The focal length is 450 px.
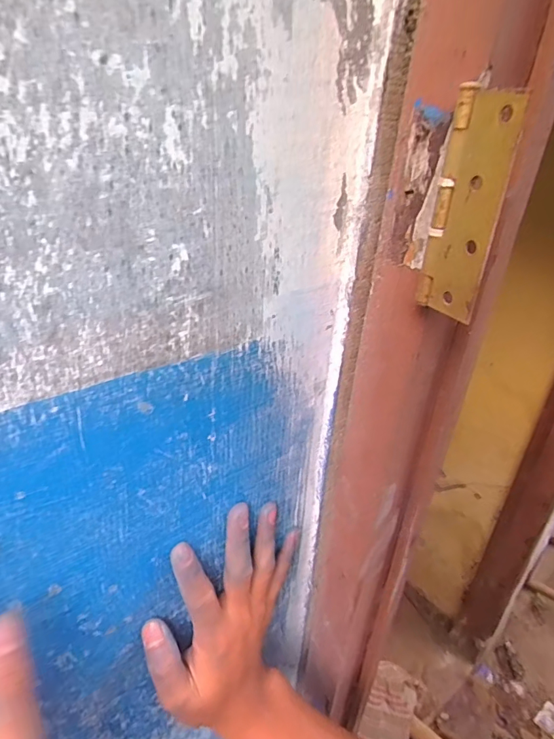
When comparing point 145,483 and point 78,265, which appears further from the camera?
point 145,483

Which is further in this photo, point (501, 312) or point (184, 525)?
point (501, 312)

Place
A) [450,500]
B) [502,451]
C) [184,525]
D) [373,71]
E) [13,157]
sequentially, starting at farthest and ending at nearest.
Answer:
[450,500] → [502,451] → [184,525] → [373,71] → [13,157]

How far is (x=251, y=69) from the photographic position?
192mm

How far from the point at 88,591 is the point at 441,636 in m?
1.994

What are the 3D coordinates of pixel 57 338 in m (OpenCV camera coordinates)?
(-0.091, -0.013, 0.187)

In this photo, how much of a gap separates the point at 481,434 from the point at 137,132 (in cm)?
143.9

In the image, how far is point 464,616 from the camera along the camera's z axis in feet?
5.148

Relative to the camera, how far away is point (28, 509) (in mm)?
212

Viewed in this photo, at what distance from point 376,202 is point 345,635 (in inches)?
14.70

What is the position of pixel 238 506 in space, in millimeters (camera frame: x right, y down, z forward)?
(-26, 94, 309)

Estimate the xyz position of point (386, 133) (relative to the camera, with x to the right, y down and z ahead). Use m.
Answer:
(0.059, -0.127, 0.244)

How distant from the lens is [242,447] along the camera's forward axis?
29.3 centimetres

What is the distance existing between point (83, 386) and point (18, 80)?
4.57 inches

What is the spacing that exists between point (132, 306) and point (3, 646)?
16.0 centimetres

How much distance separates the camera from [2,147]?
0.149 metres

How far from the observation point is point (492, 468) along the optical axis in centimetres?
141.5

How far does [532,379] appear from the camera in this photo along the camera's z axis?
1214mm

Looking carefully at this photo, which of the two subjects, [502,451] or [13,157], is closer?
[13,157]

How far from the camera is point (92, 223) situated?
0.177 meters

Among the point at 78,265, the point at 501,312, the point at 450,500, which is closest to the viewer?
the point at 78,265

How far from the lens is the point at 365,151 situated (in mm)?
245

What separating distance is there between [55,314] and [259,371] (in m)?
0.122
